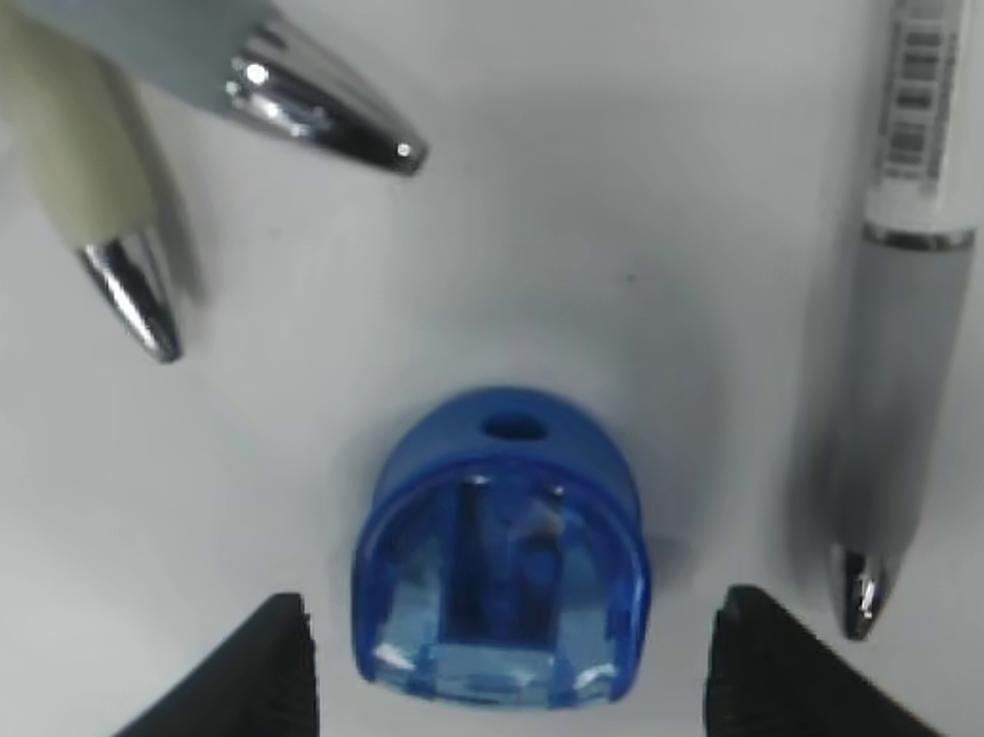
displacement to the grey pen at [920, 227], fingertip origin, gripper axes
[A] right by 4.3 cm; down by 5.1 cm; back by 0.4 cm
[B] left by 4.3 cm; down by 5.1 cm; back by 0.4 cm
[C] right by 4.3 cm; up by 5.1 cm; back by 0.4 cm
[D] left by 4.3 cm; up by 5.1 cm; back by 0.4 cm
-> [C] right by 4.3 cm; up by 5.1 cm; back by 0.4 cm
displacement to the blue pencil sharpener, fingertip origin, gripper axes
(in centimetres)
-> left by 0.1 cm; up by 1.0 cm; back by 0.5 cm
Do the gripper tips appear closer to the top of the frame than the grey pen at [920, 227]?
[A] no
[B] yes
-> [A] no
